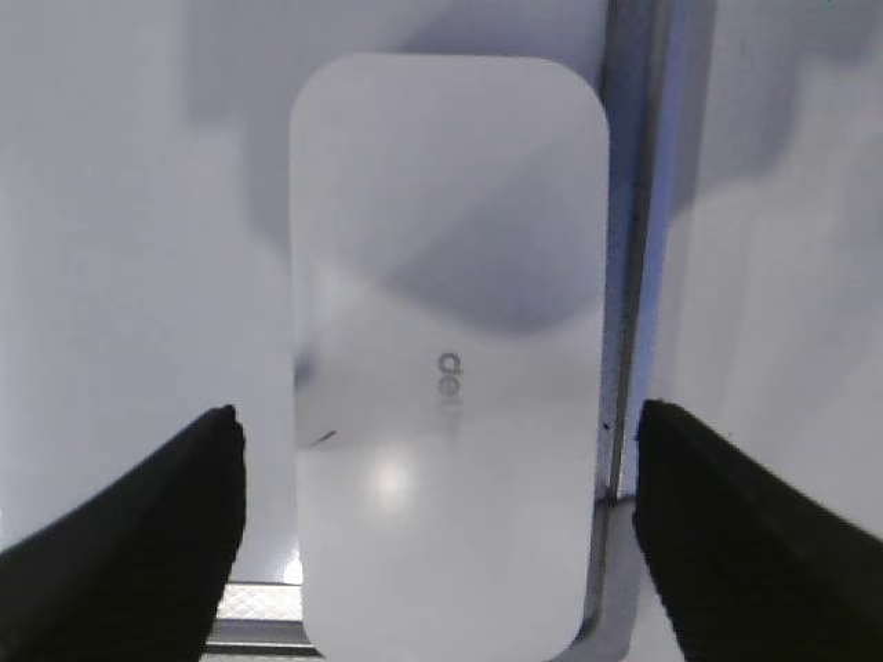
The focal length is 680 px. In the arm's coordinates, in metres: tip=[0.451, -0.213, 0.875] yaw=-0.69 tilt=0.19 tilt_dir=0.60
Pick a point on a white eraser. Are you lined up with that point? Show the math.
White eraser: at (450, 276)
Going straight down, the gripper lands at: (432, 410)
Gap right in the image ≈ 0.004 m
Gap up in the image ≈ 0.027 m
Image right, in the arm's axes = (cos(yaw), sin(yaw)) = (cos(-0.69), sin(-0.69)) = (0.771, -0.637)
Image up, in the arm's axes = (-sin(yaw), cos(yaw)) = (0.637, 0.771)
Move = gap right * image right + gap up * image up = 0.004 * (0.771, -0.637) + 0.027 * (0.637, 0.771) = (0.020, 0.018) m
New position = tip + move = (0.451, -0.213) + (0.020, 0.018) = (0.471, -0.195) m
Distance to move = sqrt(0.020^2 + 0.018^2) = 0.027 m
Lined up (within 0.02 m)? 0.027 >= 0.02, so no
